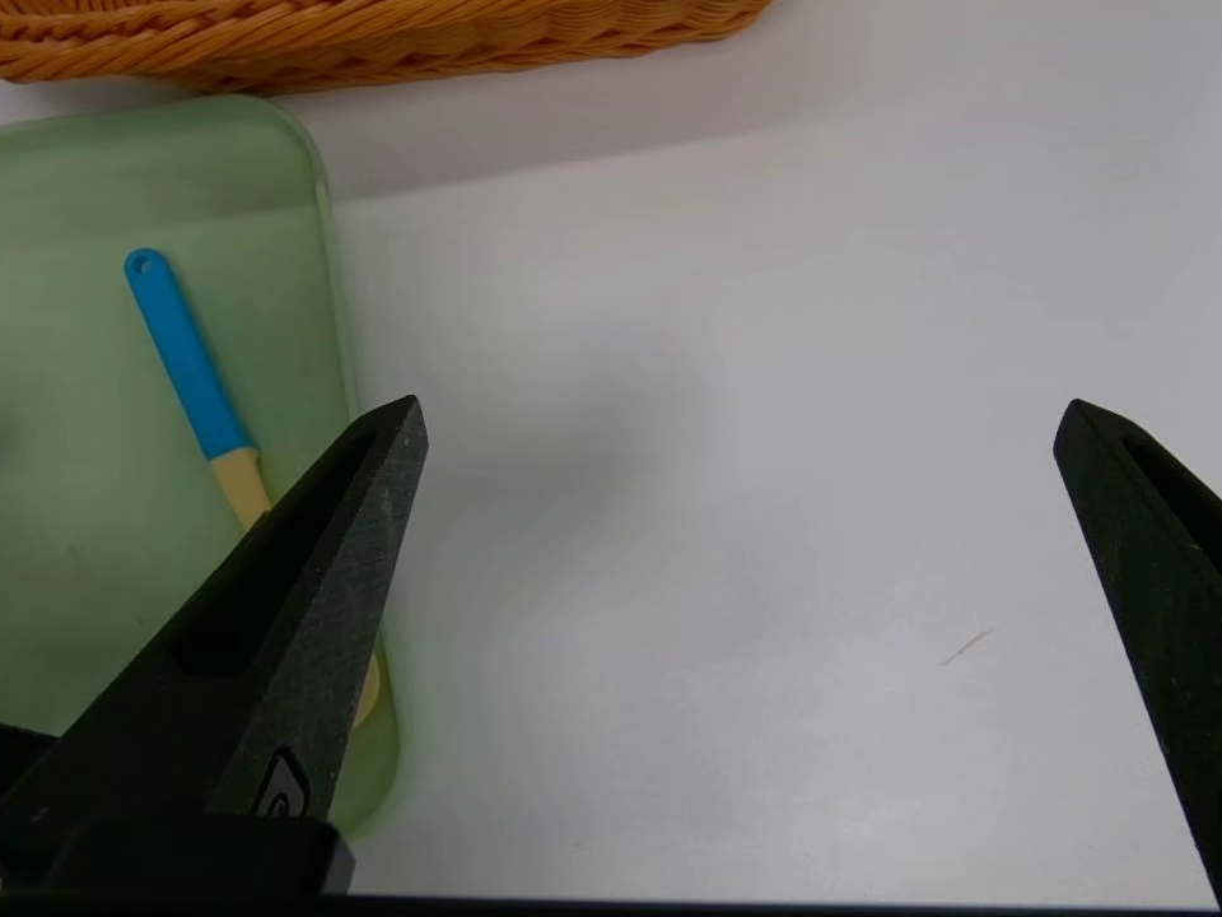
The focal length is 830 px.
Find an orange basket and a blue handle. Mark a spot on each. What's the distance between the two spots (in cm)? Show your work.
Orange basket: pixel (228, 46), depth ≈ 23.2 cm
Blue handle: pixel (222, 437), depth ≈ 28.3 cm
Gap in the image plane ≈ 11.3 cm
Depth gap = 28.3 - 23.2 = 5.1 cm
Total distance = √(gap in the image plane² + depth gap²) = √(11.3² + 5.1²) = 12.4 cm
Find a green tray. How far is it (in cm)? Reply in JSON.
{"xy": [1, 358], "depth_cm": 29.6}
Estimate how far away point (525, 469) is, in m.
0.30
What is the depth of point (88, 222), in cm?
30.5
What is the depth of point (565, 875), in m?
0.28
